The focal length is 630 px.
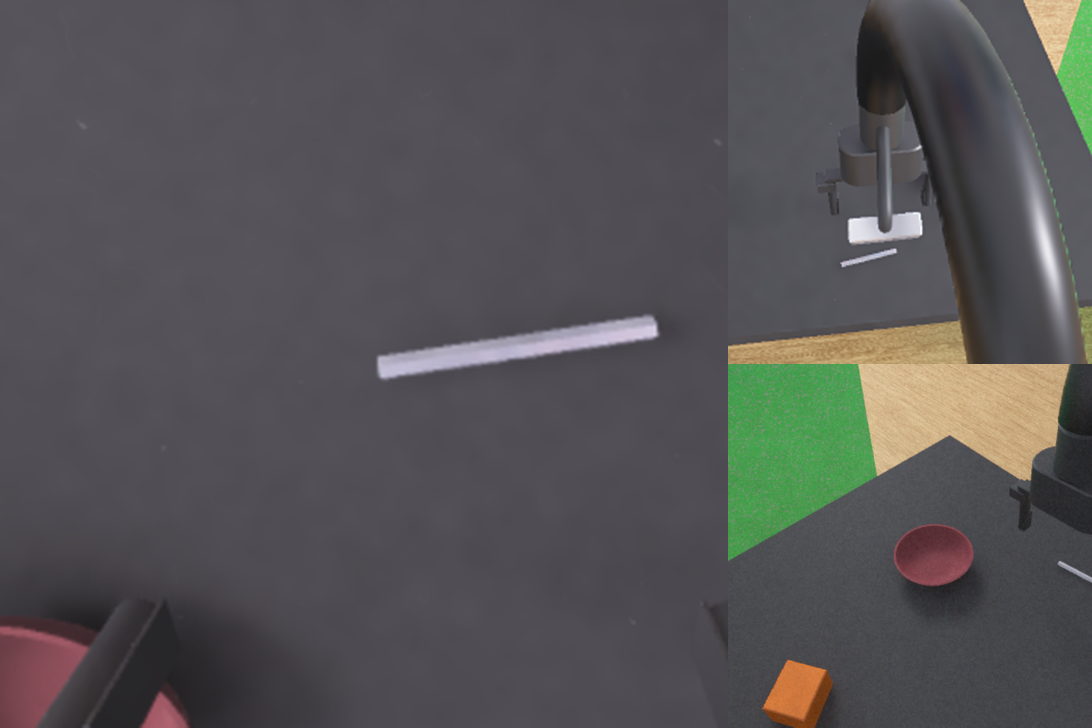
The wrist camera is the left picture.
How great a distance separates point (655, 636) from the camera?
0.653 feet

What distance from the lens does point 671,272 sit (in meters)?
0.155

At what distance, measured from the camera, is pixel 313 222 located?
0.164 m

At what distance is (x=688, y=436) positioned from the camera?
0.171 m

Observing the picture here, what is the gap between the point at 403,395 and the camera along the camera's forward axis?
178mm

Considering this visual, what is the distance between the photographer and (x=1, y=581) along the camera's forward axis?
0.221 metres

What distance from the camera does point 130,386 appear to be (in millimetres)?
189
